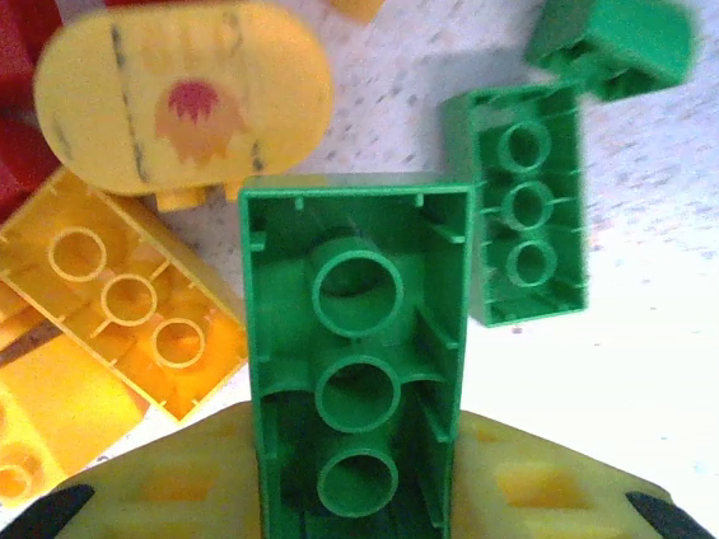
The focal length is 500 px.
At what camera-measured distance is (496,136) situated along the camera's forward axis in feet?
0.430

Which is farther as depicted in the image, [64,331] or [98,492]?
[64,331]

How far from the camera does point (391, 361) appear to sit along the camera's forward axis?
8.3cm

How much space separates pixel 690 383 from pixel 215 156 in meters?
0.180

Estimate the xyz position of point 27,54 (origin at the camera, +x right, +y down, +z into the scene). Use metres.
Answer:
(-0.069, -0.045, 0.099)

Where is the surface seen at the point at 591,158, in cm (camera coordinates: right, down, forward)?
(7.4, -3.6, 15.8)

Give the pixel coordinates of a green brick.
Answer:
(353, 373)

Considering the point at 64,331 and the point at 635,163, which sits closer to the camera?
the point at 64,331

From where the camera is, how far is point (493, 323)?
0.457 feet

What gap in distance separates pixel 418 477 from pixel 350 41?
0.376 ft

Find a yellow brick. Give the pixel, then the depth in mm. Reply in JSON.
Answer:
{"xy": [122, 301], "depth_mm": 122}

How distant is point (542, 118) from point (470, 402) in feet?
0.302

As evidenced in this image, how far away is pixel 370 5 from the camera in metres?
0.126

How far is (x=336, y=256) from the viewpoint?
0.227 ft

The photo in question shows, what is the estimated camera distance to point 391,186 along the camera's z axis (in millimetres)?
67

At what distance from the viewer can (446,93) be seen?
0.147m

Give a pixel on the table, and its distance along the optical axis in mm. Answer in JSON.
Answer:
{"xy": [656, 373], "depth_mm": 177}

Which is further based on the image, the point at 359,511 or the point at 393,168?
the point at 393,168

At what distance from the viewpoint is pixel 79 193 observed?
0.374 feet

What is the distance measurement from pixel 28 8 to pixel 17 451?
101 mm
